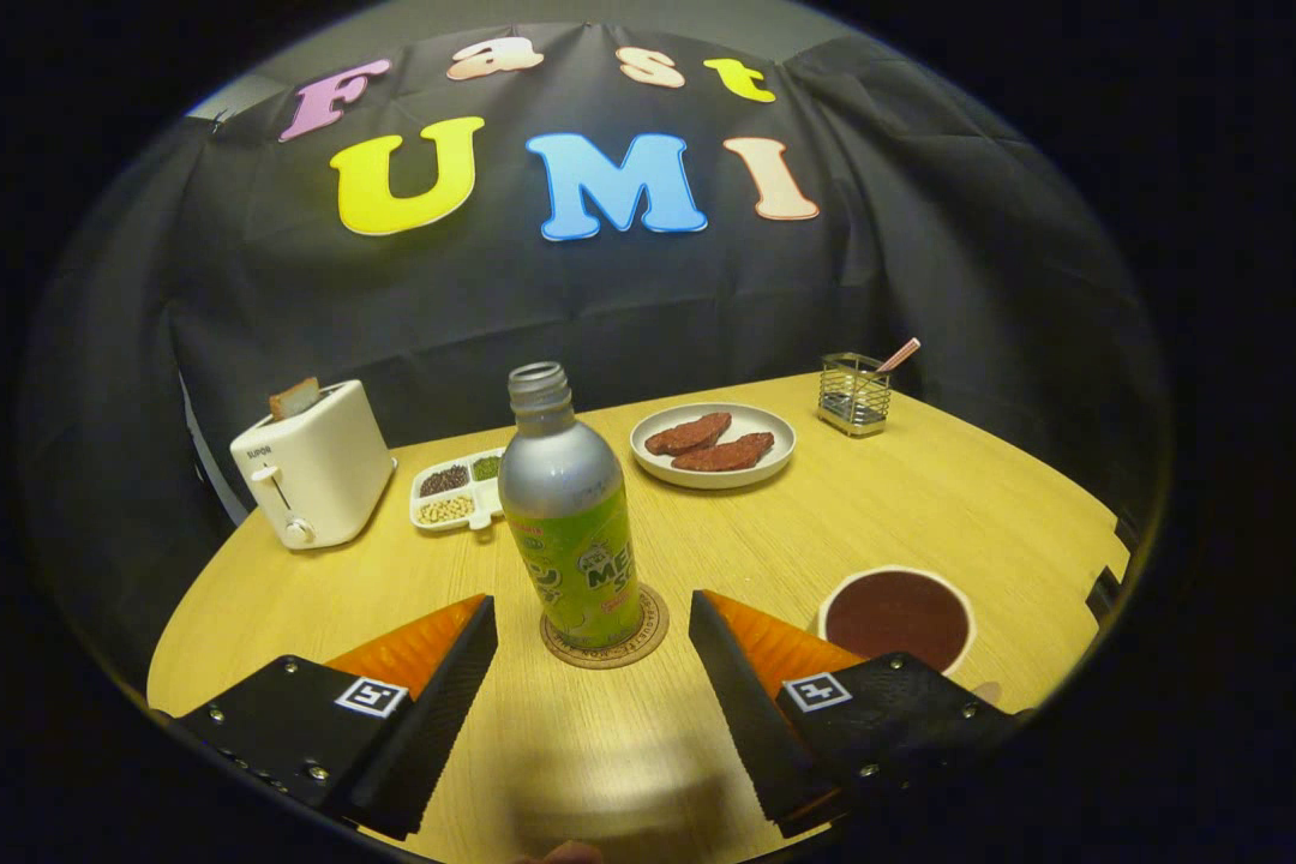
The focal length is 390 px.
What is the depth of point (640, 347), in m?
0.720
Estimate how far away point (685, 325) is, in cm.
72.3
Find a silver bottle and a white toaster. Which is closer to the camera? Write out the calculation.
Silver bottle: pixel (569, 510), depth ≈ 16.1 cm
White toaster: pixel (312, 462), depth ≈ 31.6 cm
Compare the depths: 16.1 < 31.6
Answer: silver bottle
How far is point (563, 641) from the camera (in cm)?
23.0
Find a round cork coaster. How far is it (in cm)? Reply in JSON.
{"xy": [606, 643], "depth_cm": 21.8}
